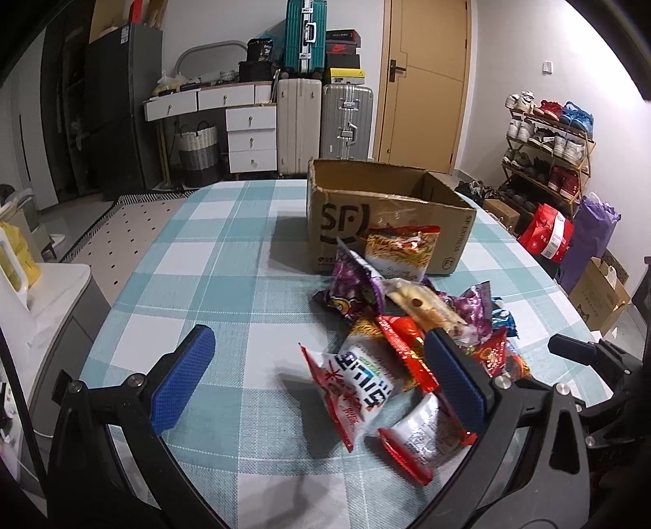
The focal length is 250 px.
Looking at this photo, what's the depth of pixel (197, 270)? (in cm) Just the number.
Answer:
38.6
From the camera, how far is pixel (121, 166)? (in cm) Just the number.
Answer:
170.6
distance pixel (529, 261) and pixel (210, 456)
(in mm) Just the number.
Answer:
712
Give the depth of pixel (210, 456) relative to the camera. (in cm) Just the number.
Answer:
16.8
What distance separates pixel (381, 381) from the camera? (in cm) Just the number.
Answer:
19.4
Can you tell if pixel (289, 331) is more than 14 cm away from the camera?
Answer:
Yes.
